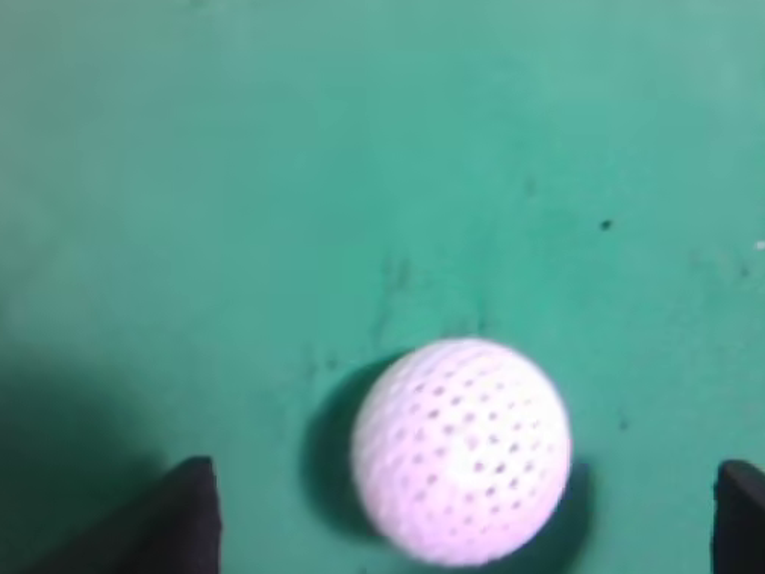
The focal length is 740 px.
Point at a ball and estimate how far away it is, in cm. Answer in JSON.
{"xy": [461, 449], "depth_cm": 12.9}
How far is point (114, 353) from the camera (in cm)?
16.1
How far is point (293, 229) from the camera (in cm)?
15.4
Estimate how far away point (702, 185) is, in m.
0.152
